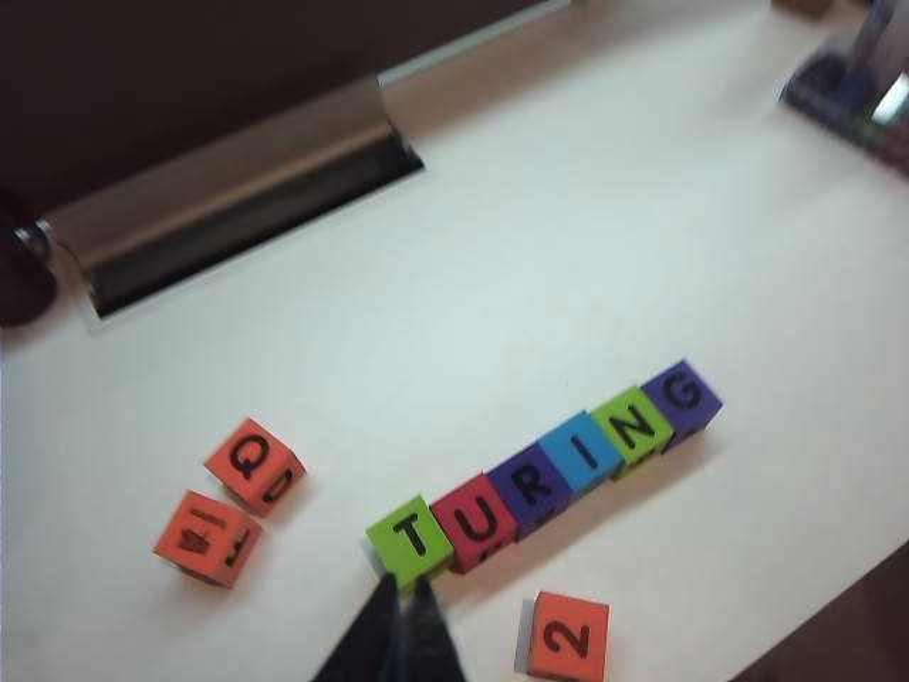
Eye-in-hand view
Prompt: The purple block @ (529, 482) width (inches)? Format: JSON
Response: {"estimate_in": 1.8}

Prompt: Work out how far the lime green block @ (408, 539) is from the camera's viewpoint. Answer in inches. Format: JSON
Response: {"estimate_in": 19.1}

Prompt: I'd like to know the width of the lime green block @ (408, 539). Answer in inches. Format: JSON
Response: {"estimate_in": 2.0}

Prompt: Where along the depth axis is the purple block @ (529, 482), counting from the camera (inches)? Format: JSON
Response: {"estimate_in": 19.8}

